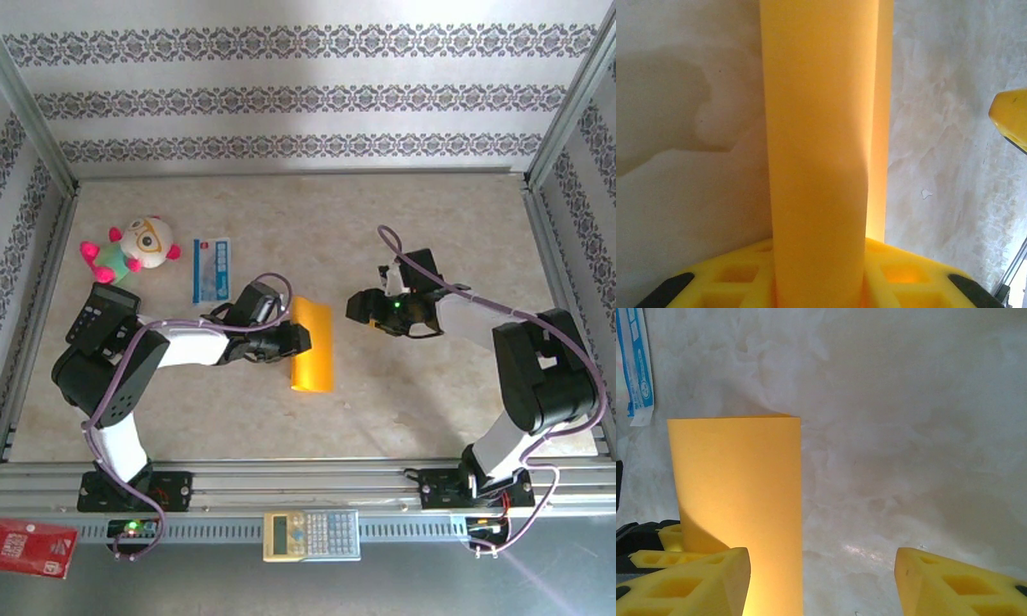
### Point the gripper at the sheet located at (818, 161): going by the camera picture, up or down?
Up

